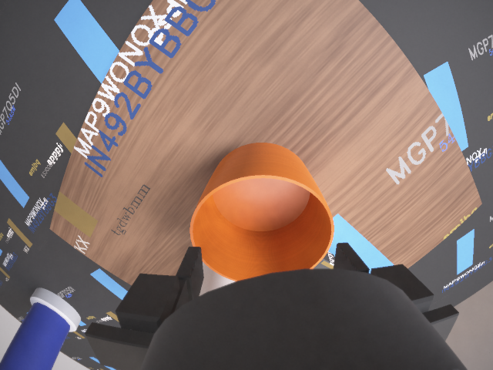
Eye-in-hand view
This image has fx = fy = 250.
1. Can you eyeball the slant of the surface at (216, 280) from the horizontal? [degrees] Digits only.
90
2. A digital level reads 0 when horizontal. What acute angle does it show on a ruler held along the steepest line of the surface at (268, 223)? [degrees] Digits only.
0
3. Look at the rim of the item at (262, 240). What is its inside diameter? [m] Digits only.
0.072
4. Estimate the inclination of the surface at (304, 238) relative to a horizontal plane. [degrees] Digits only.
86
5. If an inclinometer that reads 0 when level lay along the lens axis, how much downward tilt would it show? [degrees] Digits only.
60
